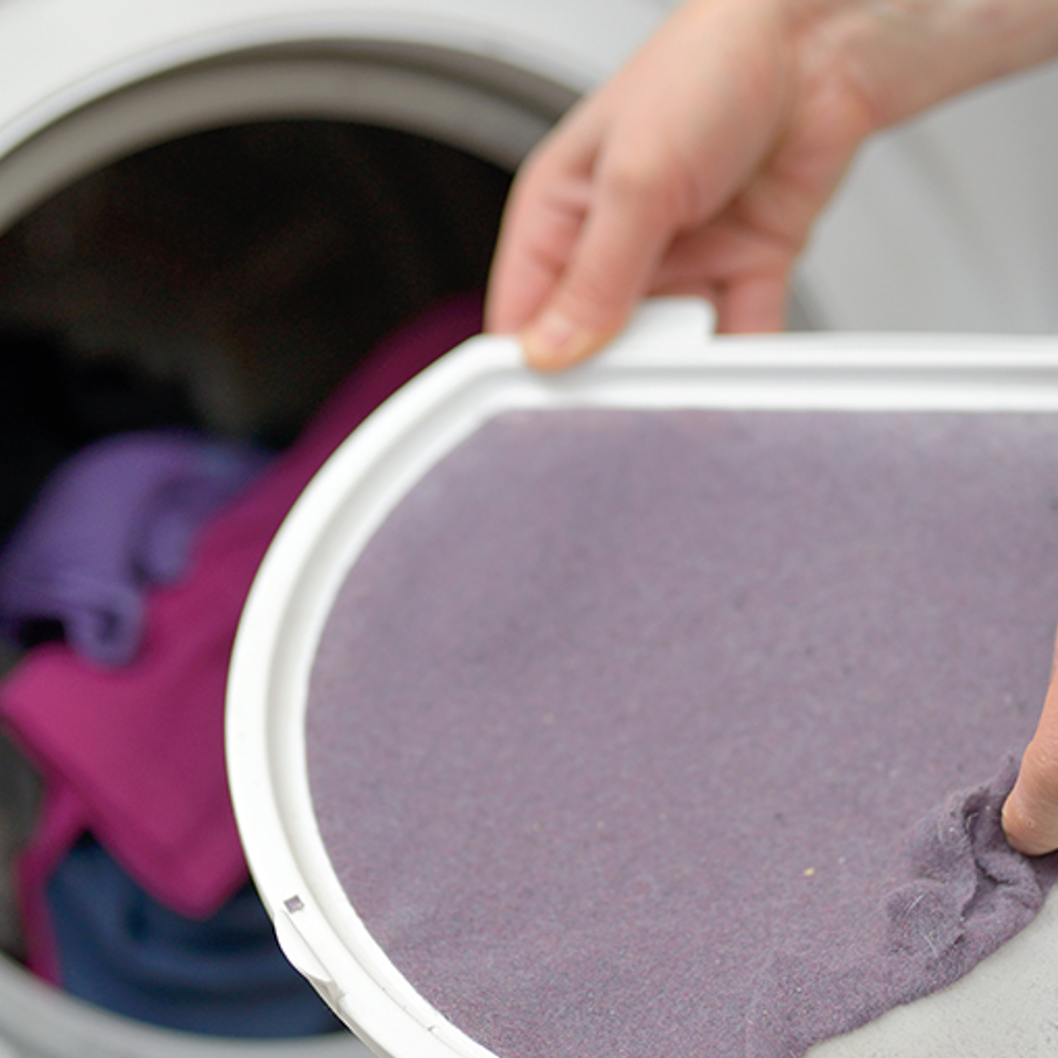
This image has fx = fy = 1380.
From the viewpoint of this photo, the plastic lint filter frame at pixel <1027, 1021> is 29 cm away.
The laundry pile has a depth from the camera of 51 cm.
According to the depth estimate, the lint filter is 32 cm from the camera.
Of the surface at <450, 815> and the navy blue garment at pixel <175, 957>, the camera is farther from the navy blue garment at pixel <175, 957>.
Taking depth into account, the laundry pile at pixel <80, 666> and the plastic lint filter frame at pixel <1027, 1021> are 36 cm apart.
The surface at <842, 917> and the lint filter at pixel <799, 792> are 3 cm apart.
